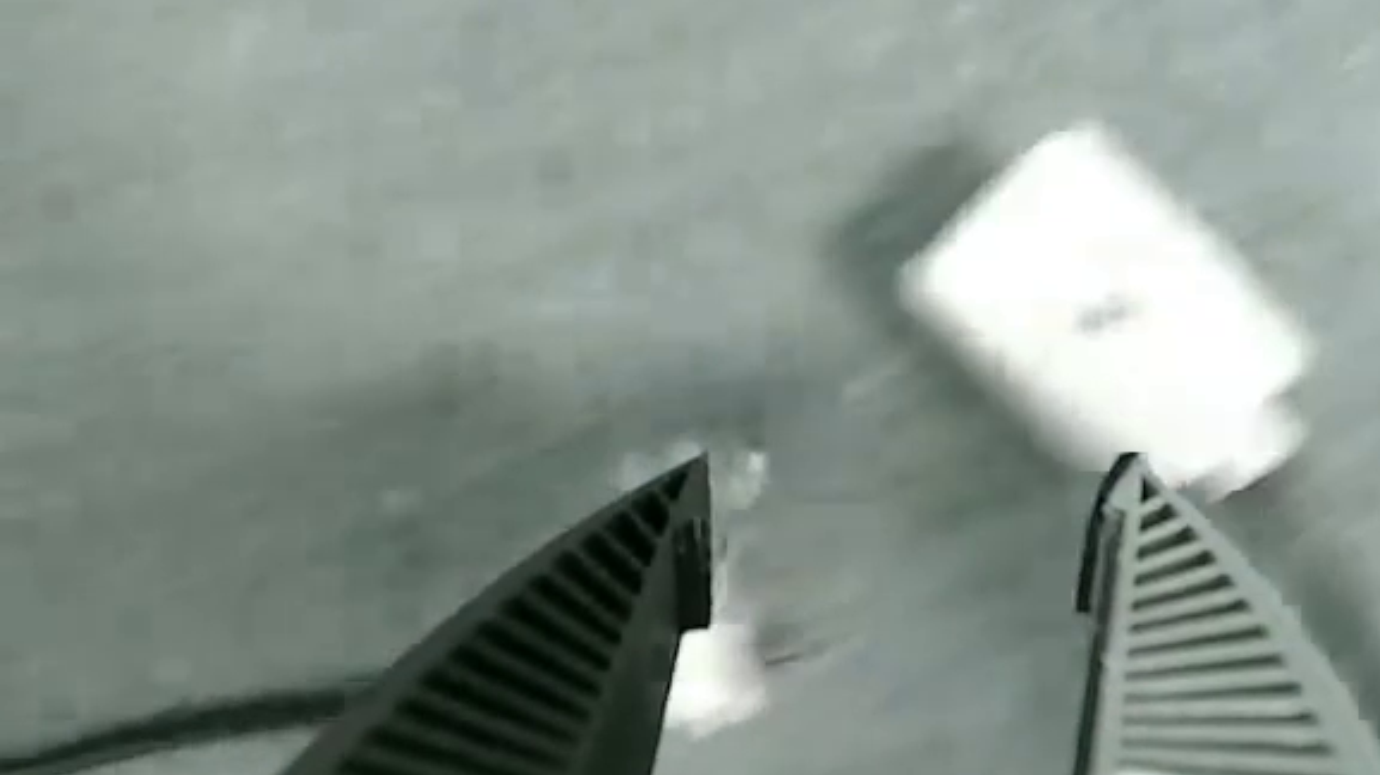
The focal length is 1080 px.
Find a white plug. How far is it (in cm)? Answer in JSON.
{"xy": [1087, 295], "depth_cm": 16.5}
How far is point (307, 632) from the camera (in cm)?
17.4
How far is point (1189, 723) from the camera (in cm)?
8.4
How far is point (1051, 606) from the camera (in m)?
0.167
